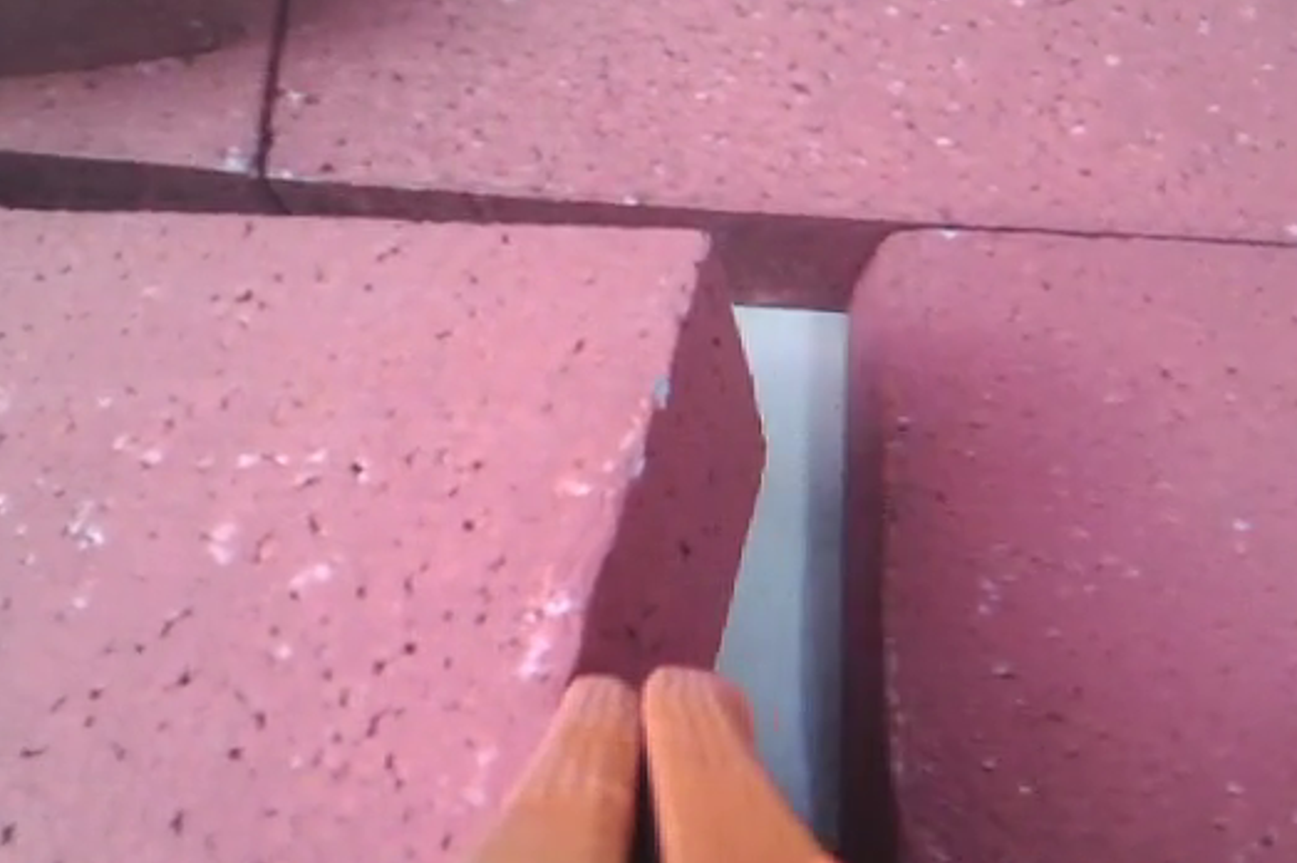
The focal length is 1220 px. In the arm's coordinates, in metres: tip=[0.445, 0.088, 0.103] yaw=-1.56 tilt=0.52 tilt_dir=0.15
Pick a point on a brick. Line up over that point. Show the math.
Brick: at (1146, 492)
Going straight down, the gripper lands at: (674, 715)
Gap right in the image ≈ 0.078 m
Gap up in the image ≈ 0.038 m
Image right, in the arm's axes = (cos(yaw), sin(yaw)) = (cos(-1.56), sin(-1.56)) = (0.011, -1.000)
Image up, in the arm's axes = (-sin(yaw), cos(yaw)) = (1.000, 0.011)
Move = gap right × image right + gap up × image up = 0.078 × (0.011, -1.000) + 0.038 × (1.000, 0.011) = (0.039, -0.078) m
Goal = tip + move = (0.445, 0.088) + (0.039, -0.078) = (0.484, 0.010) m
Length of the move = √(0.039² + (-0.078)²) = 0.087 m
Lined up to begin with (within 0.02 m)? 0.087 ≥ 0.02, so no
